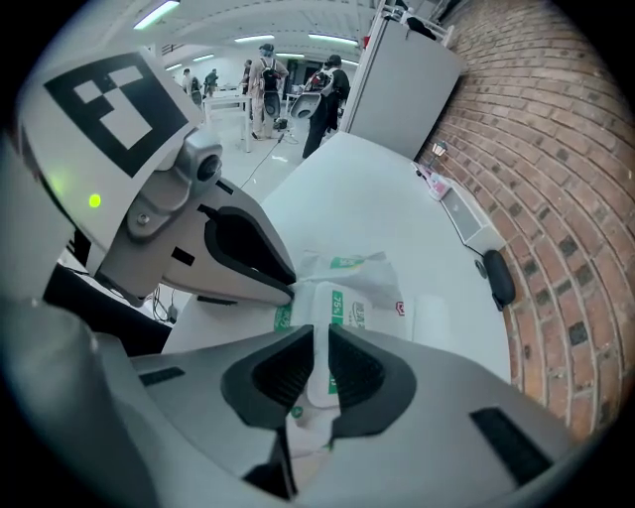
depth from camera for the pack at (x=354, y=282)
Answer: 14.0 cm.
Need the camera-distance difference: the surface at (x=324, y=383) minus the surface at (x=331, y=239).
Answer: -11.6 cm.
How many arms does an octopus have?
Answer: An octopus has eight arms.
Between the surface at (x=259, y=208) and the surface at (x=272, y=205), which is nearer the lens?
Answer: The surface at (x=259, y=208).
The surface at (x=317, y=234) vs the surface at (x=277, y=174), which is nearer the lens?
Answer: The surface at (x=317, y=234).
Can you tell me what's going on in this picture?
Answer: A fisheye view shows grey gripper jaws over a white table with a white and green plastic package, next to a brick wall, with people standing in a bright room behind.
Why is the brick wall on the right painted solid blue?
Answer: It isn't blue; the bricks are reddish-brown with some darker ones mixed in.
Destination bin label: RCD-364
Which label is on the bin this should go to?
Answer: RCD-364
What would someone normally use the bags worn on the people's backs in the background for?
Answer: Backpacks are normally used for carrying personal belongings while keeping the hands free.
